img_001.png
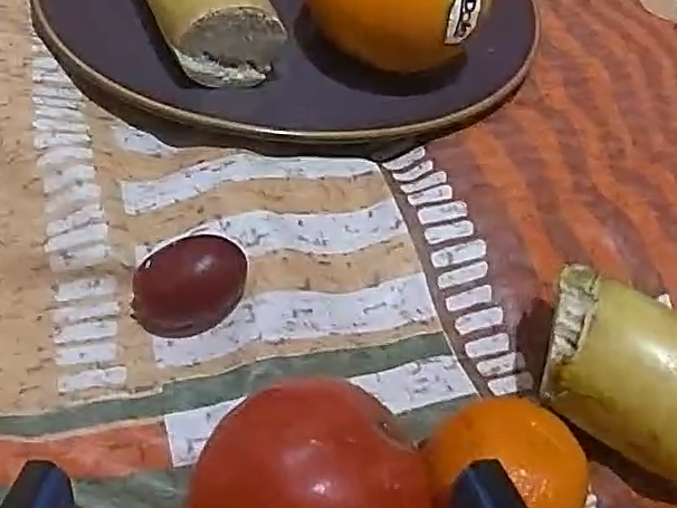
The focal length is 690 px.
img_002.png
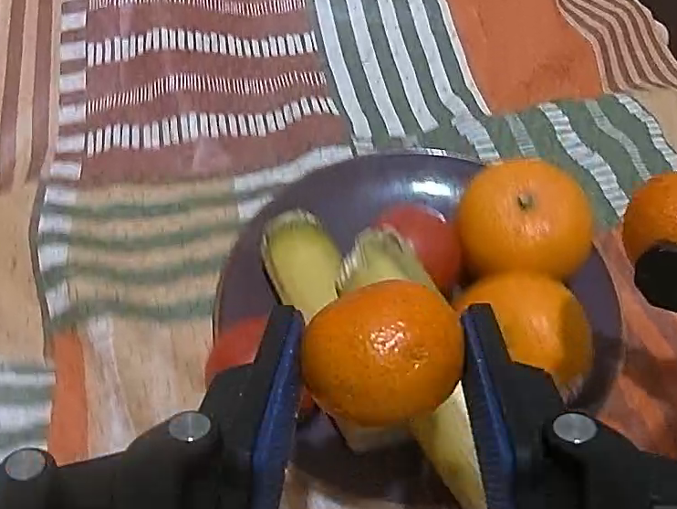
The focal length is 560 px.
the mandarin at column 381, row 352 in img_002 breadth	3.3 centimetres
